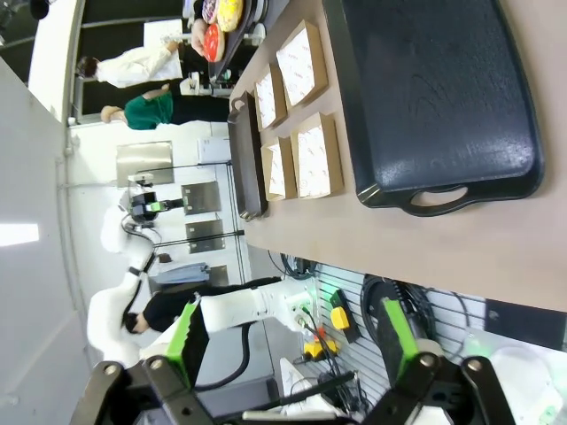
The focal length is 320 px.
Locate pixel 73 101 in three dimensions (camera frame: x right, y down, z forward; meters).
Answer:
(-2.781, -1.561, 3.388)

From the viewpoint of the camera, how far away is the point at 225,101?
2811 mm

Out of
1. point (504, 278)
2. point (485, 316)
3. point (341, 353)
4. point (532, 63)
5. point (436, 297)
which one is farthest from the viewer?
point (341, 353)

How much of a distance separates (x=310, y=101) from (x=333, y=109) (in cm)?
8.7

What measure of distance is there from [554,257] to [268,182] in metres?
0.750

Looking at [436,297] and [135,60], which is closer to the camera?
[436,297]

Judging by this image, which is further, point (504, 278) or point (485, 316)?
point (485, 316)

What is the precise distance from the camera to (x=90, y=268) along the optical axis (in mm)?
3506

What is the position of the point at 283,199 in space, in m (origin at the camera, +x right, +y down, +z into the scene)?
(-0.001, -0.051, 0.816)

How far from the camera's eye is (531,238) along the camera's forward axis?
0.794 feet

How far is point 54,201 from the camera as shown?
9.785ft

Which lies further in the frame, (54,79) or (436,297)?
(54,79)

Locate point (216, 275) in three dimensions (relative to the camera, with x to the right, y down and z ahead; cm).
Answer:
(-89.8, 74.6, 416.6)

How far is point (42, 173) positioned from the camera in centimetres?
265.6

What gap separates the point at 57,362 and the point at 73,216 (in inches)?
72.68

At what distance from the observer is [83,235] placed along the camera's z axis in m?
3.474

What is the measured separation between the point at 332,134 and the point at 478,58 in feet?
1.017

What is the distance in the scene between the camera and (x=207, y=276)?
4.023 m

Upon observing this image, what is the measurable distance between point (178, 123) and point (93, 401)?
3.039 metres

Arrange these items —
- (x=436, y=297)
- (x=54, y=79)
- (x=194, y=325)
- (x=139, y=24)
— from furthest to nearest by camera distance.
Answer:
(x=139, y=24) → (x=54, y=79) → (x=436, y=297) → (x=194, y=325)

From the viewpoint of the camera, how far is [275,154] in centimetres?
80.8

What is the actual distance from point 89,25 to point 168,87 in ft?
7.516

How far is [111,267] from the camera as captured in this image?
361.2 cm
